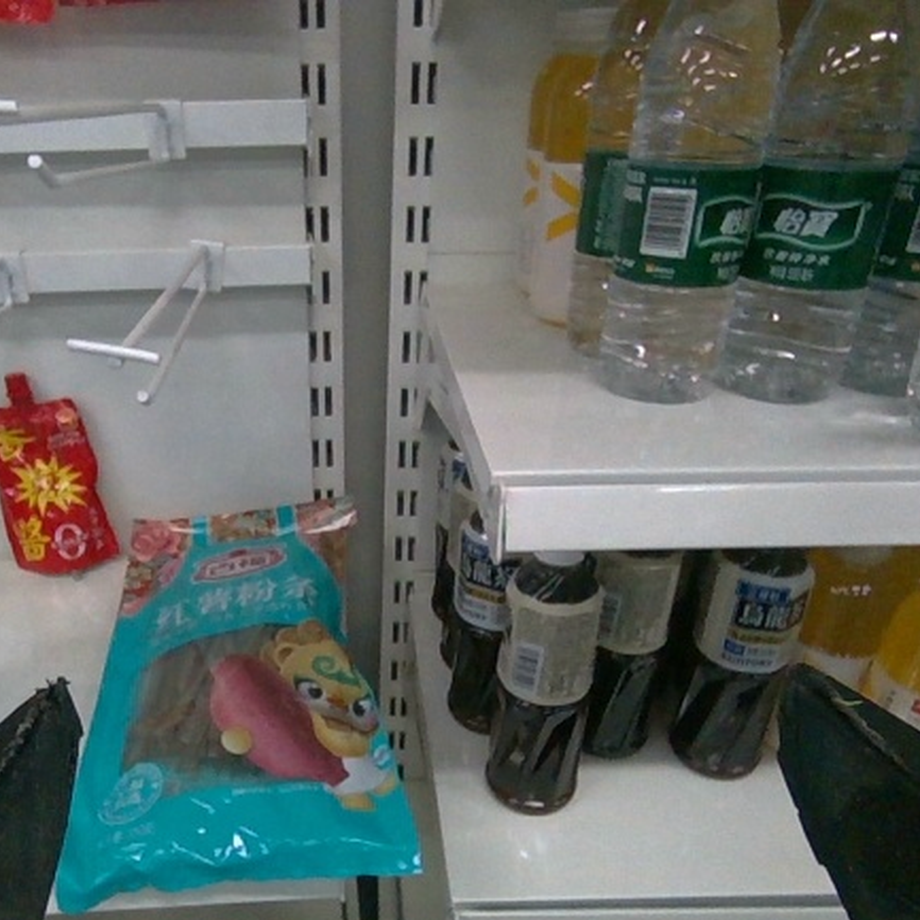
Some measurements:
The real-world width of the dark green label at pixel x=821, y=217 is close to 0.056 m.
